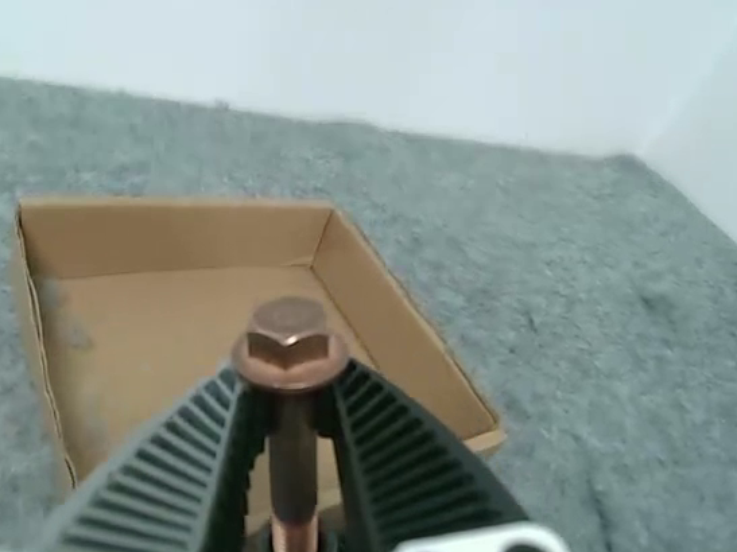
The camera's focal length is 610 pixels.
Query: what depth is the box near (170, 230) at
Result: Its depth is about 27.1 centimetres.
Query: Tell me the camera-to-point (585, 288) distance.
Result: 46.0 centimetres or so.
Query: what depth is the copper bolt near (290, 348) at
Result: 10.4 centimetres, roughly.
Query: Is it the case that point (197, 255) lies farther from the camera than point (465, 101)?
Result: Nope.
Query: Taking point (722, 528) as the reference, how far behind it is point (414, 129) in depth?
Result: I'd say 24.4 centimetres.
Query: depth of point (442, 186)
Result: Around 49.8 centimetres.
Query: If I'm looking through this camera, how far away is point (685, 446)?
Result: It's roughly 35.6 centimetres from the lens.
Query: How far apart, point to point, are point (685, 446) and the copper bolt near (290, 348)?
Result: roughly 33.0 centimetres
